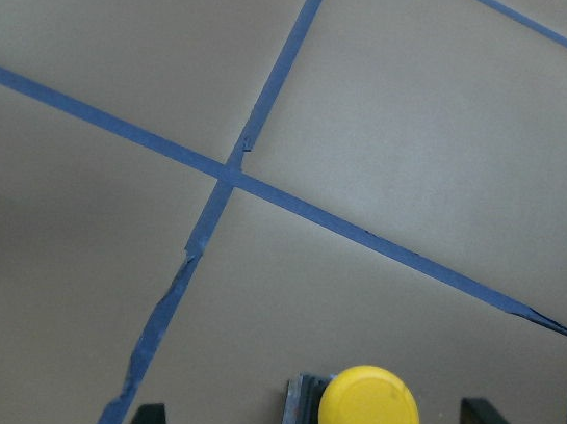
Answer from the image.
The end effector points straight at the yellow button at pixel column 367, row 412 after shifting 2 centimeters to the right and 1 centimeter down.
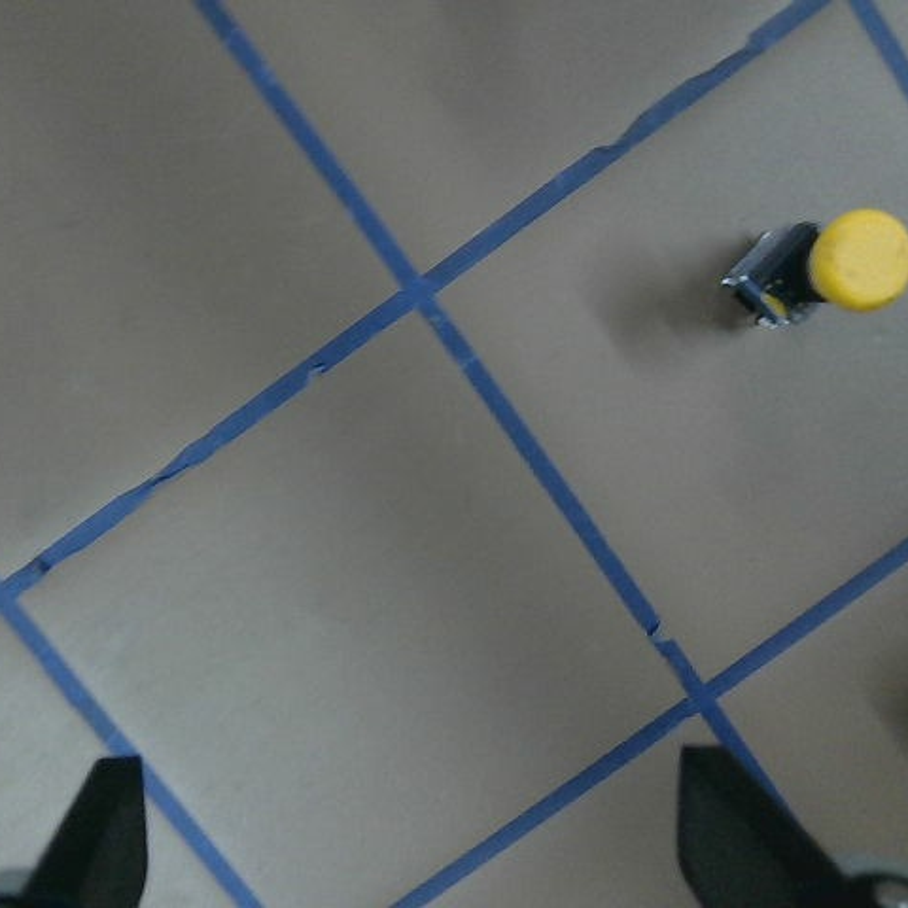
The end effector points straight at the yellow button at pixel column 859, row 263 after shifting 19 centimeters to the right and 11 centimeters up.
